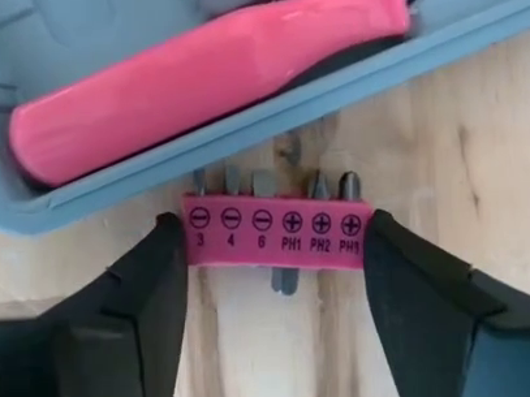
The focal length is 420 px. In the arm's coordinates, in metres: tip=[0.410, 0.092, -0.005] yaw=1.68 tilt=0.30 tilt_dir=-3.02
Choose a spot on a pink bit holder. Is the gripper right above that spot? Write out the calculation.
Pink bit holder: at (248, 231)
Spot straight below the gripper: (278, 244)
Error right in the image ≈ -0.008 m
Error up in the image ≈ 0.004 m
Image right, in the arm's axes = (cos(yaw), sin(yaw)) = (cos(1.68), sin(1.68)) = (-0.109, 0.994)
Image up, in the arm's axes = (-sin(yaw), cos(yaw)) = (-0.994, -0.109)
Move = error right × image right + error up × image up = -0.008 × (-0.109, 0.994) + 0.004 × (-0.994, -0.109) = (-0.003, -0.008) m
New position = tip + move = (0.410, 0.092) + (-0.003, -0.008) = (0.407, 0.084) m
Length of the move = √((-0.003)² + (-0.008)²) = 0.009 m
Lined up (within 0.02 m)? 0.009 < 0.02, so yes
